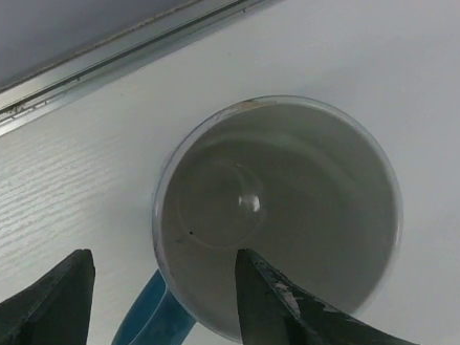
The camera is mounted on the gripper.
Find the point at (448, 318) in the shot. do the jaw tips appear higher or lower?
Higher
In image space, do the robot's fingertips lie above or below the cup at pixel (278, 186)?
Below
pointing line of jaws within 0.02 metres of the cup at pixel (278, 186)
No
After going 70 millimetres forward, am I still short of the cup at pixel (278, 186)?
No
